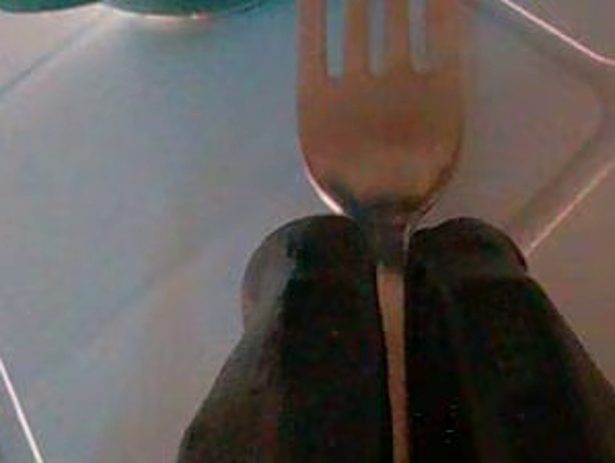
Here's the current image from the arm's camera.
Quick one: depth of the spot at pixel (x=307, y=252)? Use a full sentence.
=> The spot at pixel (x=307, y=252) has a depth from the camera of 9.1 cm.
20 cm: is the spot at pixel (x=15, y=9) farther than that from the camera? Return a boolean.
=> False
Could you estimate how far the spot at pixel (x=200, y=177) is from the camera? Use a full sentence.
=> The spot at pixel (x=200, y=177) has a depth from the camera of 13.1 cm.
